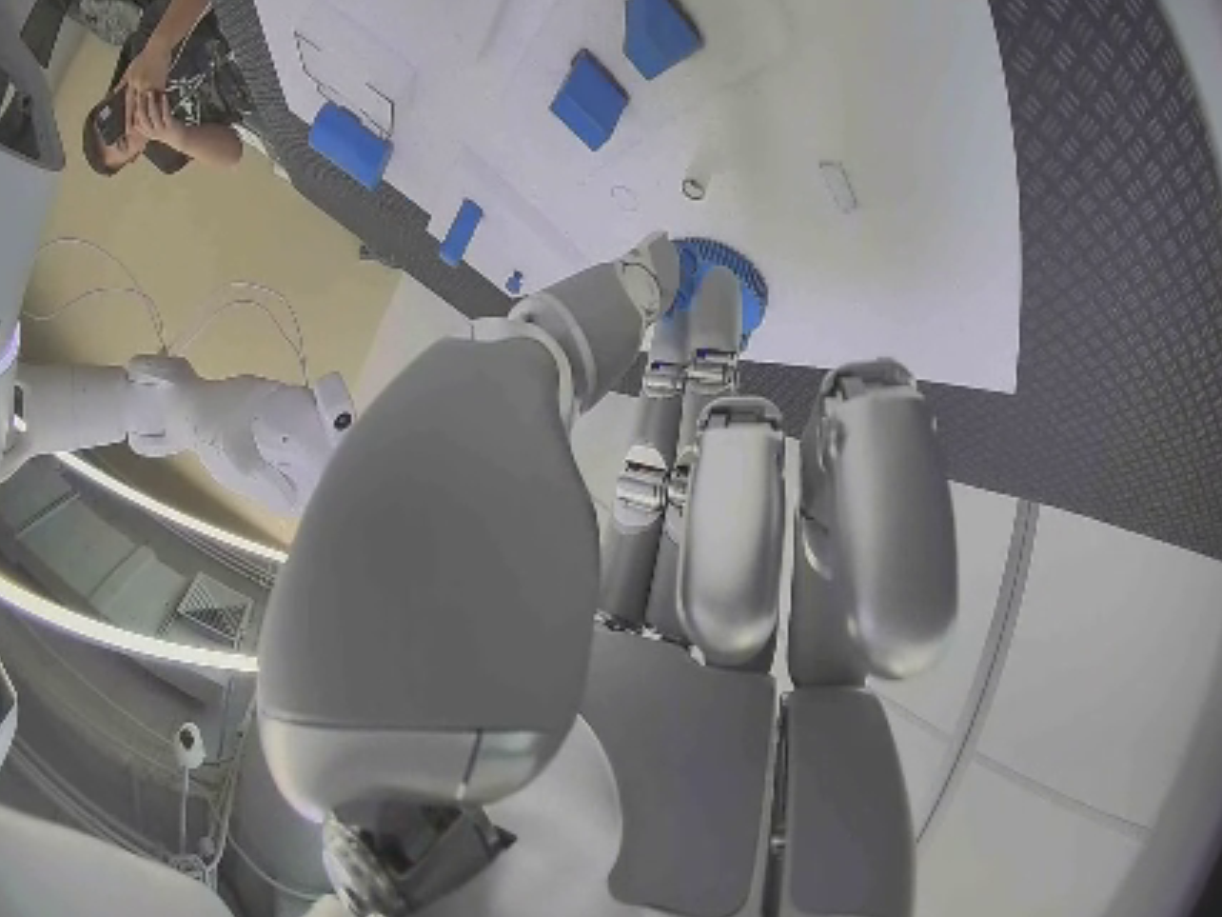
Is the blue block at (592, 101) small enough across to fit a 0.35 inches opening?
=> Nope.
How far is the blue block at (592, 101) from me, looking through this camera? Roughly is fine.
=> 11 centimetres.
